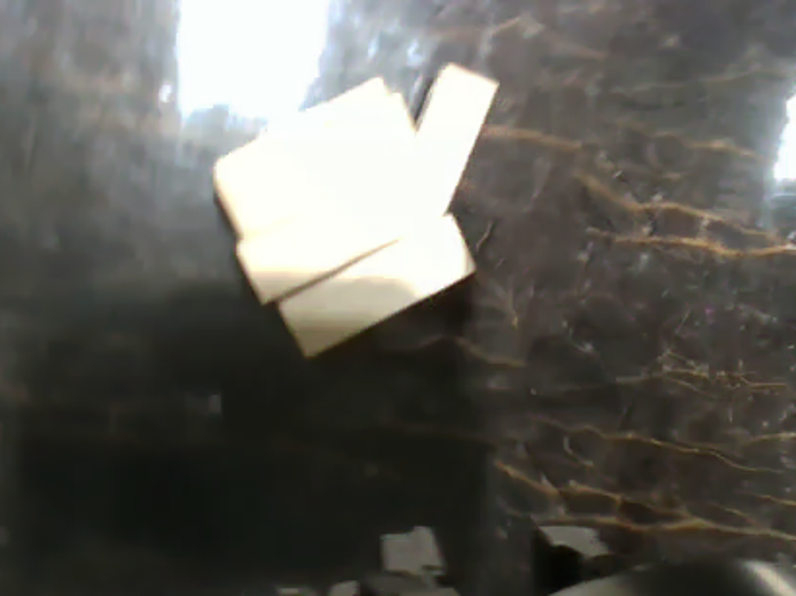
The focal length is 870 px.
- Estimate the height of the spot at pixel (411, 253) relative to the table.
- approx. 0.071 m
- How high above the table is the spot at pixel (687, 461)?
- approx. 0.000 m
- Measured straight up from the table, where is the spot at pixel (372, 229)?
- approx. 0.072 m
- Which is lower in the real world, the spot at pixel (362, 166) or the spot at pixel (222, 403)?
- the spot at pixel (222, 403)
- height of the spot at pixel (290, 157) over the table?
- approx. 0.070 m
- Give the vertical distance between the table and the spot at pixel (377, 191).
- approx. 0.071 m
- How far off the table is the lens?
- approx. 0.391 m
